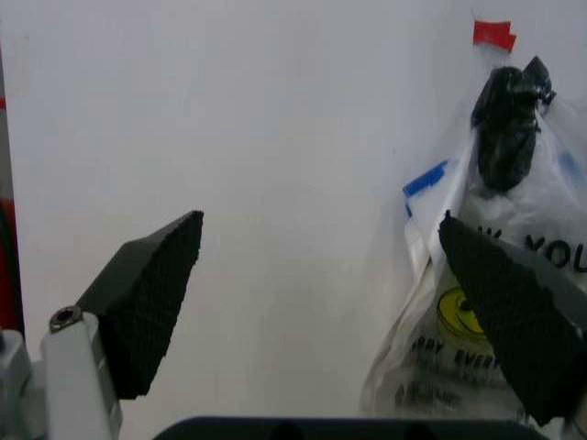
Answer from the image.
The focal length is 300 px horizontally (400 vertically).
The depth of the surface at <337, 158> is 47 centimeters.
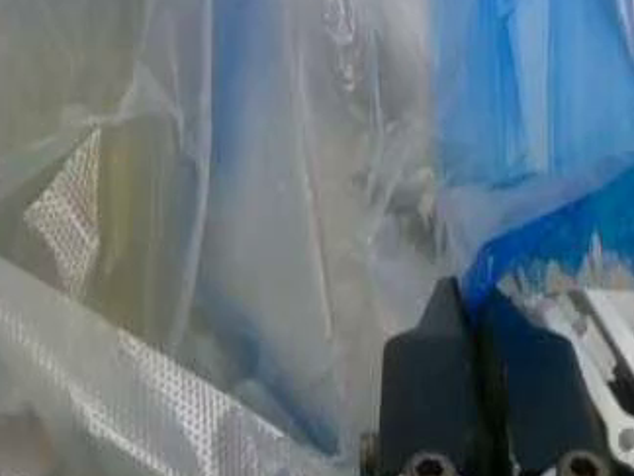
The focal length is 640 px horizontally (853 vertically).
The depth of the surface at <451, 439> is 10 centimeters.
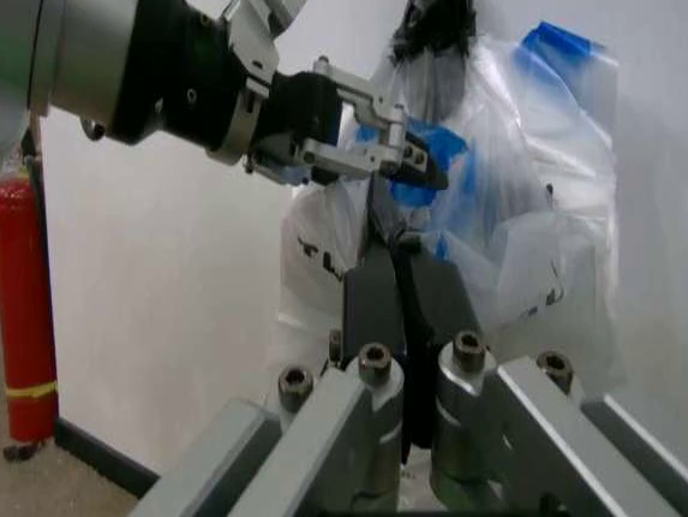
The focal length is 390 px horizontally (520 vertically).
The depth of the surface at <376, 63> is 45 centimeters.
